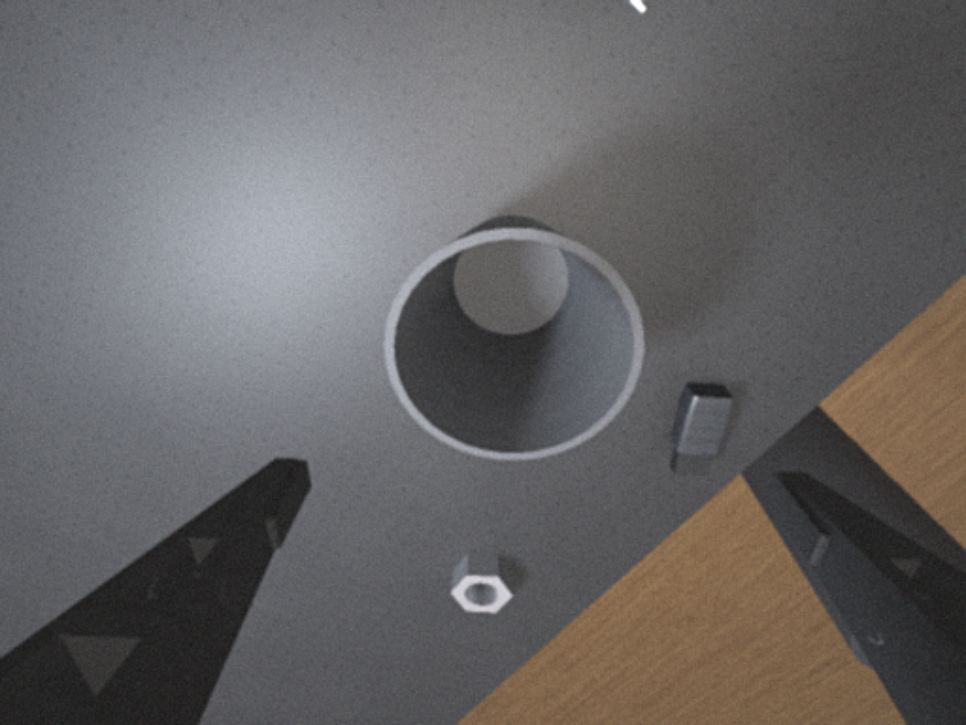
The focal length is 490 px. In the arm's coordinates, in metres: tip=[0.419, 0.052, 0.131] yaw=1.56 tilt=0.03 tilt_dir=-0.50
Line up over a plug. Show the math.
Plug: at (699, 427)
Spot straight below the gripper: (521, 279)
Gap right in the image ≈ 0.088 m
Gap up in the image ≈ -0.067 m
Image right, in the arm's axes = (cos(yaw), sin(yaw)) = (cos(1.56), sin(1.56)) = (0.011, 1.000)
Image up, in the arm's axes = (-sin(yaw), cos(yaw)) = (-1.000, 0.011)
Move = gap right · image right + gap up · image up = 0.088 · (0.011, 1.000) + (-0.067) · (-1.000, 0.011) = (0.068, 0.087) m
New position = tip + move = (0.419, 0.052) + (0.068, 0.087) = (0.487, 0.139) m
Length of the move = √(0.068² + 0.087²) = 0.110 m
Lined up before the move (within 0.02 m)? 0.110 ≥ 0.02, so no
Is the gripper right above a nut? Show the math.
Nut: at (482, 573)
Spot straight below the gripper: (521, 279)
Gap right in the image ≈ -0.014 m
Gap up in the image ≈ -0.177 m
Image right, in the arm's axes = (cos(yaw), sin(yaw)) = (cos(1.56), sin(1.56)) = (0.011, 1.000)
Image up, in the arm's axes = (-sin(yaw), cos(yaw)) = (-1.000, 0.011)
Move = gap right · image right + gap up · image up = -0.014 · (0.011, 1.000) + (-0.177) · (-1.000, 0.011) = (0.177, -0.016) m
New position = tip + move = (0.419, 0.052) + (0.177, -0.016) = (0.596, 0.036) m
Length of the move = √(0.177² + (-0.016)²) = 0.178 m
Lined up (within 0.02 m)? 0.178 ≥ 0.02, so no
